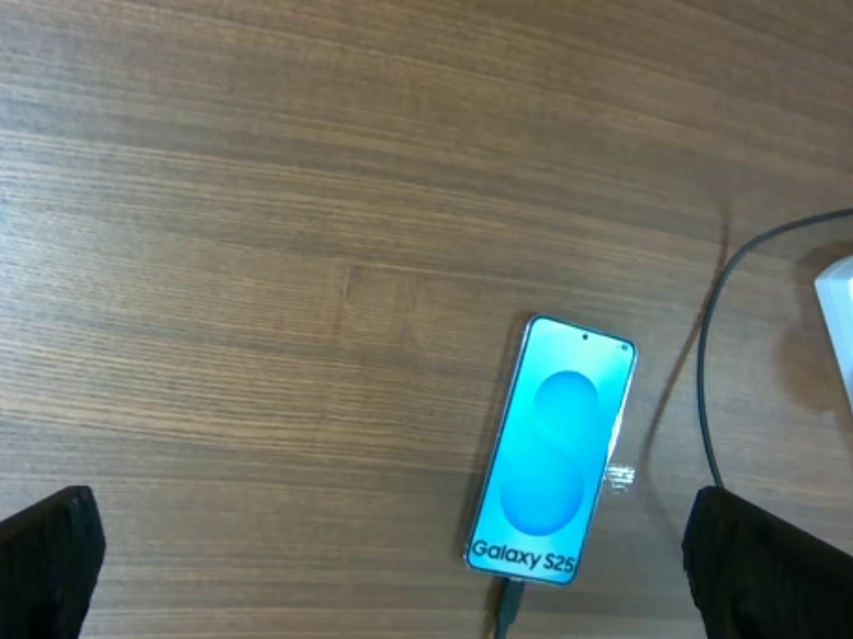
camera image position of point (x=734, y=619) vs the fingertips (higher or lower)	lower
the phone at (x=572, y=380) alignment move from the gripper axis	right 3.8 in, down 4.6 in
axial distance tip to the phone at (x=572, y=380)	8.6 in
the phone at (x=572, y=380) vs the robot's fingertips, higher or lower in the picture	higher
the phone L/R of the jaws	right
